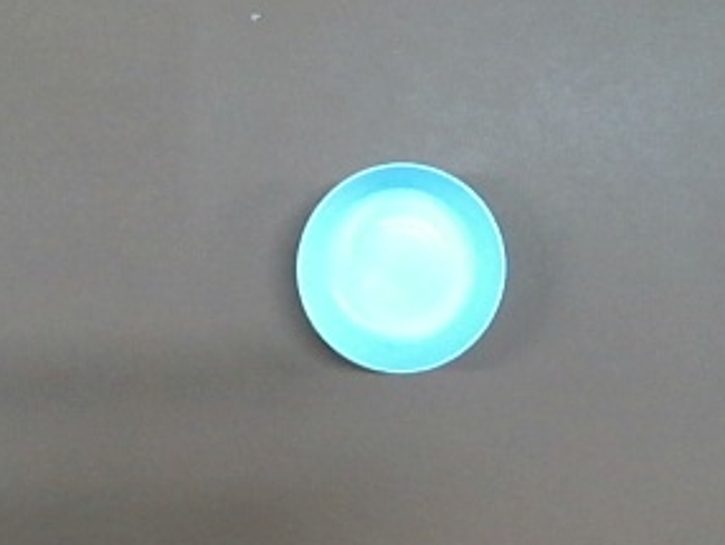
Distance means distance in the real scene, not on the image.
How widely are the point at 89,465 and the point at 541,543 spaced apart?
0.295m

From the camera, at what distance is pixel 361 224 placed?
0.599 metres

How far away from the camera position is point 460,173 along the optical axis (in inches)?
23.80

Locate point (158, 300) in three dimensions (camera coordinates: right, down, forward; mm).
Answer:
(-127, 18, 614)

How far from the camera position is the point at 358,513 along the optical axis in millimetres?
617

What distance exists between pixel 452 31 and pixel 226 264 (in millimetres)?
193

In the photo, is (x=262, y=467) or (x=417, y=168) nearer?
(x=417, y=168)

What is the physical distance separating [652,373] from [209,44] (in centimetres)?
33.6

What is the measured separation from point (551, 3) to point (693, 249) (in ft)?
0.553

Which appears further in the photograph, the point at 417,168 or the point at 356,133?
the point at 356,133

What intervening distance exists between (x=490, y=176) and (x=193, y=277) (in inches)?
7.54

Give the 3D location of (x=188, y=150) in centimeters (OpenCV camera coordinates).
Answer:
(-10.5, -7.2, 60.9)

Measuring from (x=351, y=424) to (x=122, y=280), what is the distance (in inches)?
6.63

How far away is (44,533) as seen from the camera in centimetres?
62.4

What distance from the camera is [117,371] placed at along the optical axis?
0.617 meters

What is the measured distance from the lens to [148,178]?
611 millimetres

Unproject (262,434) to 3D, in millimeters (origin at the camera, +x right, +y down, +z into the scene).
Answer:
(-64, 104, 617)

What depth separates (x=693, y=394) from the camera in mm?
607

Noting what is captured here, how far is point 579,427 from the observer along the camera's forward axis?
61.0 centimetres

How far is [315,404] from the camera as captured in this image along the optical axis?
0.615m

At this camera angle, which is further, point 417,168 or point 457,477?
point 457,477
